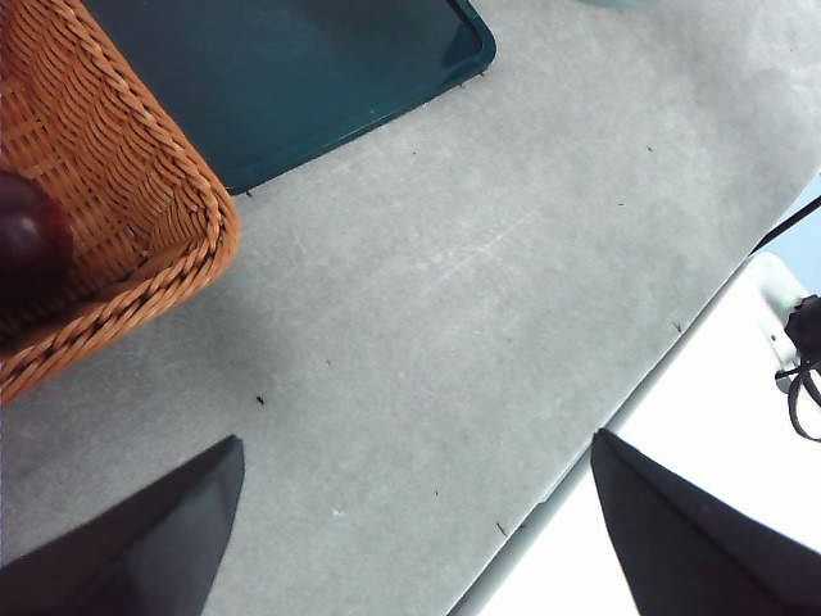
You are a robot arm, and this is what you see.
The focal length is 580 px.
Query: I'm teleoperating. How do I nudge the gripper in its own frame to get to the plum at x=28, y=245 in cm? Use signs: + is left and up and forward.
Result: [+16.3, +1.1, +13.1]
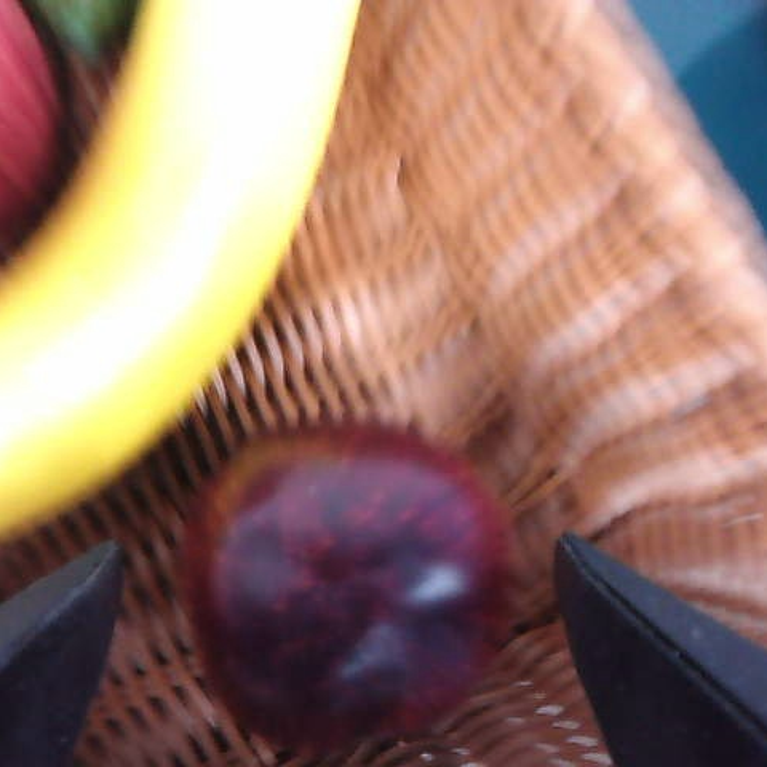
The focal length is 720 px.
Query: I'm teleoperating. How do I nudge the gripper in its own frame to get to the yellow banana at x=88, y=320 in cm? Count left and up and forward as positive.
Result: [+4.8, +3.4, +2.7]
